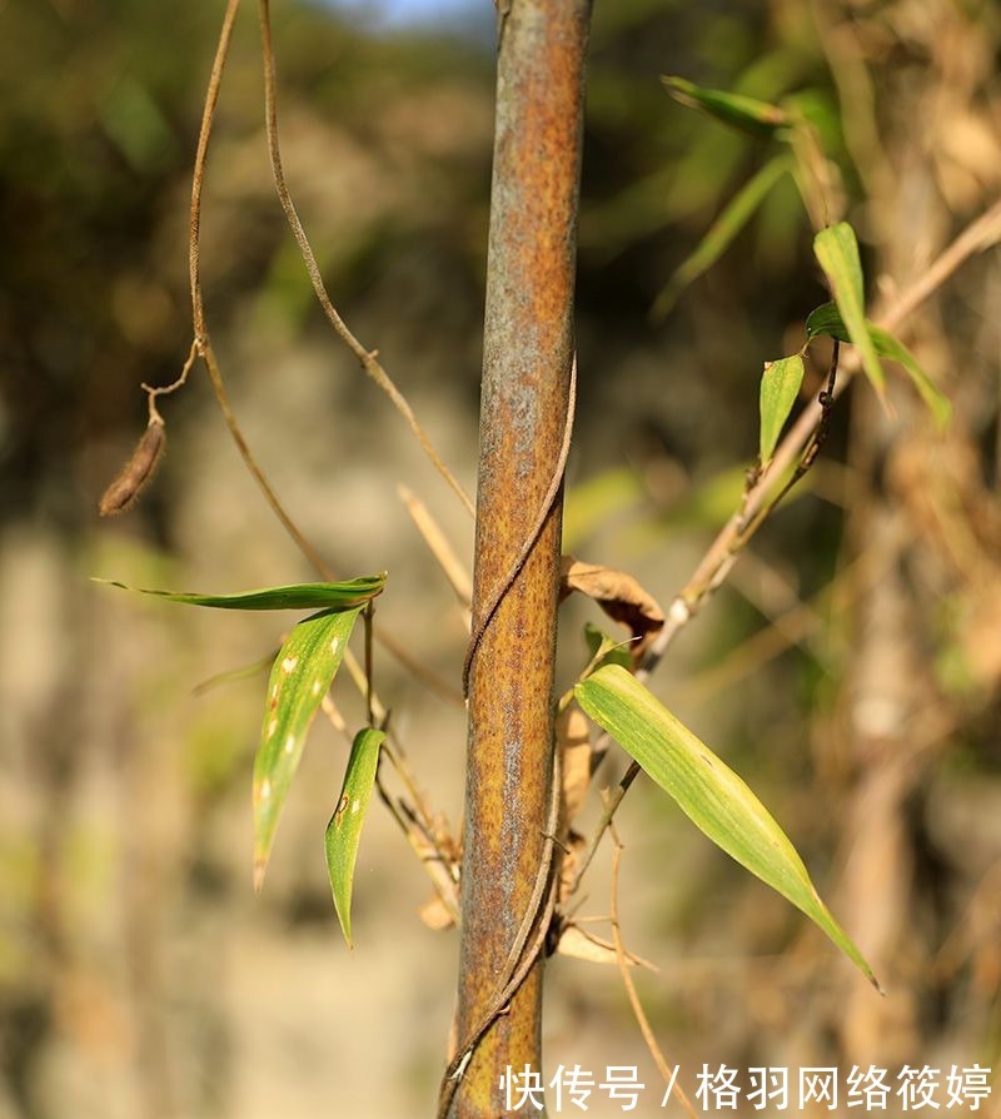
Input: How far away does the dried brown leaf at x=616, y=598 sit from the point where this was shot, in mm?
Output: around 384 mm
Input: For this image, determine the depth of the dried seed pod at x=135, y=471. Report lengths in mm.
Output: around 377 mm
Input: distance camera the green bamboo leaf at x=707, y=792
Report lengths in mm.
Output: around 347 mm
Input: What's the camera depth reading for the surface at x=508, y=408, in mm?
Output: around 338 mm
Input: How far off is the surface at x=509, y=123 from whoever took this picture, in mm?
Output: around 332 mm
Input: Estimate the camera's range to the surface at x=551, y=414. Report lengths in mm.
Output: around 339 mm
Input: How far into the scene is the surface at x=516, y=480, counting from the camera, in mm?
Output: around 339 mm
